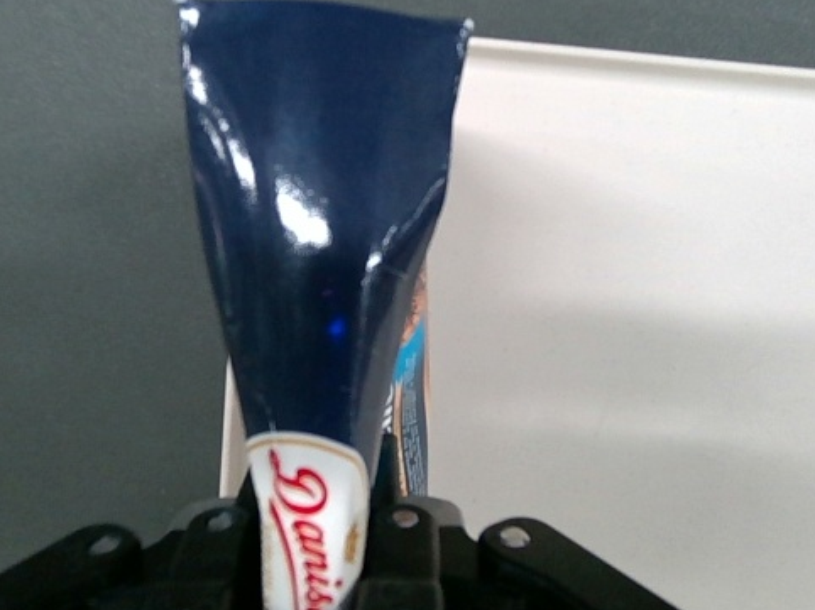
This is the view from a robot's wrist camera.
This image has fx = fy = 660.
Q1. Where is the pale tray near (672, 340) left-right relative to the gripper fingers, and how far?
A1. About 12.1 cm right, I think.

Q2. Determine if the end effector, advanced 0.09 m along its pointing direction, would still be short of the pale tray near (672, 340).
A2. No.

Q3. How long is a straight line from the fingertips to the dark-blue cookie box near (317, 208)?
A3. 8.8 cm, roughly.

